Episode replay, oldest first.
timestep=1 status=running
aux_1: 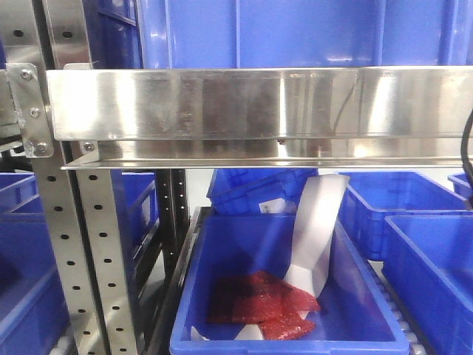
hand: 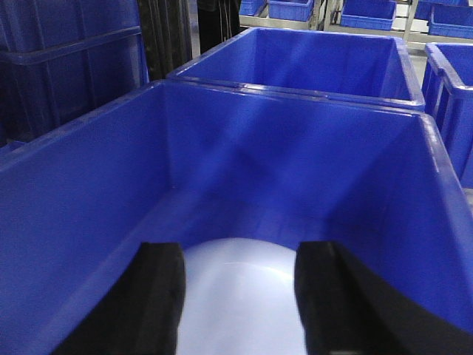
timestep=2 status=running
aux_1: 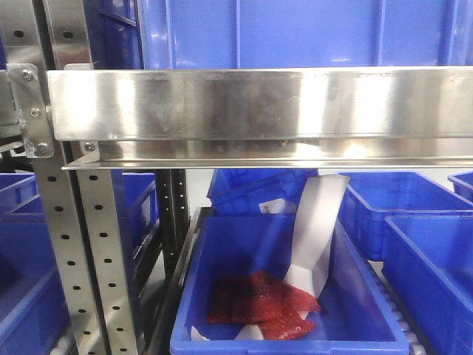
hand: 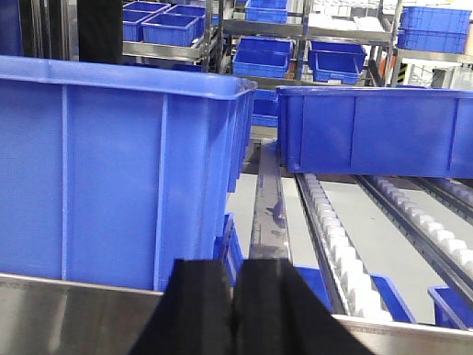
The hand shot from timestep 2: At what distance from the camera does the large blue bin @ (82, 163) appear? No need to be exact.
307 millimetres.
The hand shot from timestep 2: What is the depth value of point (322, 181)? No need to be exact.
1028 millimetres.
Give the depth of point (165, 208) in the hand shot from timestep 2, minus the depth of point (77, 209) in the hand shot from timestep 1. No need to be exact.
-54 millimetres.
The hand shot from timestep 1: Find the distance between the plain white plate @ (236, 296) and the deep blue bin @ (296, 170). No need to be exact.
198 millimetres.
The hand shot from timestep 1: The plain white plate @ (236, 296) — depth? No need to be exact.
357 millimetres.
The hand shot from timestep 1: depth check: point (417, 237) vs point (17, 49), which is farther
Point (17, 49).
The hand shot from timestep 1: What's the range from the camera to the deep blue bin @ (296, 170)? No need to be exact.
492 millimetres.
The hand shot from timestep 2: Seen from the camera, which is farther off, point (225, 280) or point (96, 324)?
Point (96, 324).
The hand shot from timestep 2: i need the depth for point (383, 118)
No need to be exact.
894 millimetres.
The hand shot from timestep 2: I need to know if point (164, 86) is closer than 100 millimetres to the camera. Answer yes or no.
No.
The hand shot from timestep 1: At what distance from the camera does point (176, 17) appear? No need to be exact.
747 millimetres.
